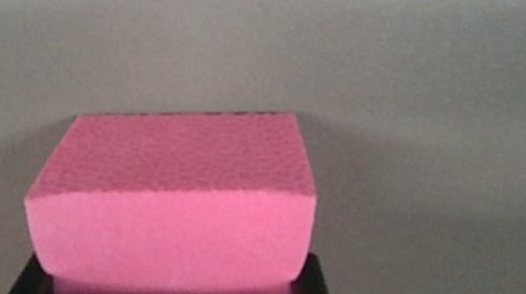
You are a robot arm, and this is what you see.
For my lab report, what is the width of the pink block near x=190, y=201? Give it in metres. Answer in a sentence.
The real width of the pink block near x=190, y=201 is roughly 0.058m.
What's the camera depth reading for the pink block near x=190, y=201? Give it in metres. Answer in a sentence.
From the look of it, the pink block near x=190, y=201 is 0.142m from the camera.
